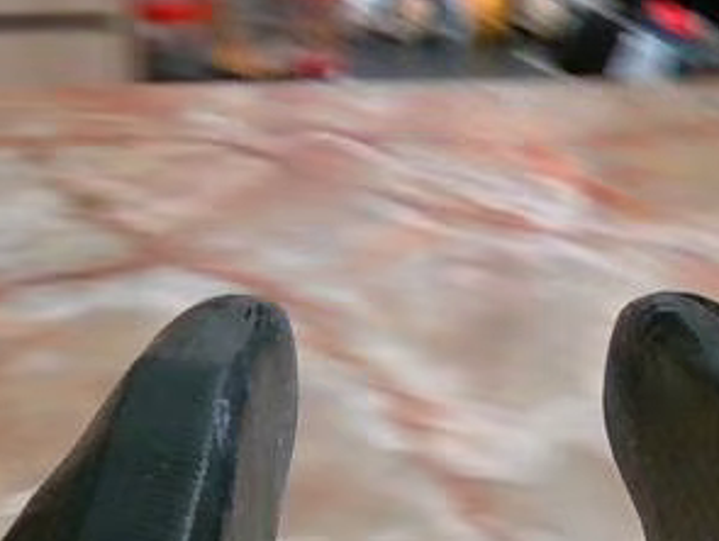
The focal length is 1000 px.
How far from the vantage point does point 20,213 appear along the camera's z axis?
622 mm

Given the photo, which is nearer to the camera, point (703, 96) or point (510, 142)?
point (510, 142)

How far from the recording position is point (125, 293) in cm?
51.9

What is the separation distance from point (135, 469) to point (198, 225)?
54.6 cm

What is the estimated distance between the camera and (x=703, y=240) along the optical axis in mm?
611

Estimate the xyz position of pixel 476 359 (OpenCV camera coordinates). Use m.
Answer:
(0.056, 0.042, 0.472)

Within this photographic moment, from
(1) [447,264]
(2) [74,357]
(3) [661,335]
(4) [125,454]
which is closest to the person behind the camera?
(4) [125,454]

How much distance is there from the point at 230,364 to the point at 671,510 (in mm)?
42

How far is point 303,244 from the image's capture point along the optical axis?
22.87 inches

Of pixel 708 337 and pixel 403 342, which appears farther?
pixel 403 342

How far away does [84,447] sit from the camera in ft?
0.24

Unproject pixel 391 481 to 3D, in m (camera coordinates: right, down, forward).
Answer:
(0.013, 0.083, 0.389)

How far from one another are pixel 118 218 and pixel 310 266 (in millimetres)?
139

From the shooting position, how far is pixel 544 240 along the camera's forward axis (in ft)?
1.97

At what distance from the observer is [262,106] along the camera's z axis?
88.3 cm

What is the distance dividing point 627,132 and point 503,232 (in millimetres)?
284

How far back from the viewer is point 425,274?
552 mm

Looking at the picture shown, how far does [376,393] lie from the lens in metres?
0.44

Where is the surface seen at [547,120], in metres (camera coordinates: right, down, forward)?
(0.165, -0.132, 0.865)

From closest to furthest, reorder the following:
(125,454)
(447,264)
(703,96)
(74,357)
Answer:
(125,454) < (74,357) < (447,264) < (703,96)

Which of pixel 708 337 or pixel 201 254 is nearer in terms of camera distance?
pixel 708 337

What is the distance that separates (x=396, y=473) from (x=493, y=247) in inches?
9.00
